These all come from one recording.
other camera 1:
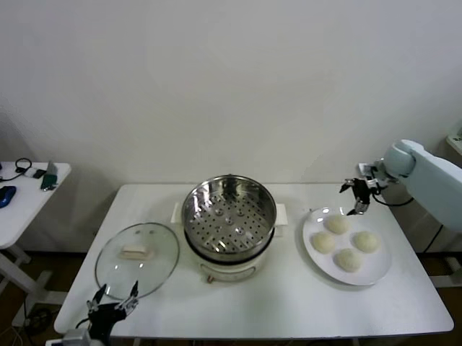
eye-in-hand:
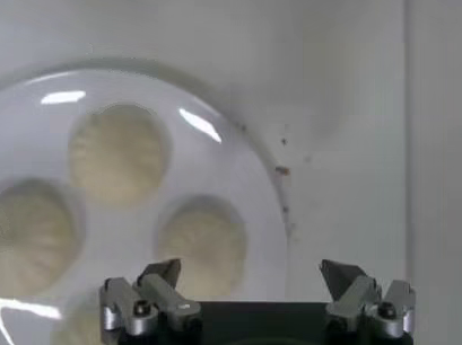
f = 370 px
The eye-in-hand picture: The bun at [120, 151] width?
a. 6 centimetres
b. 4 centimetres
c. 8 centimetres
c.
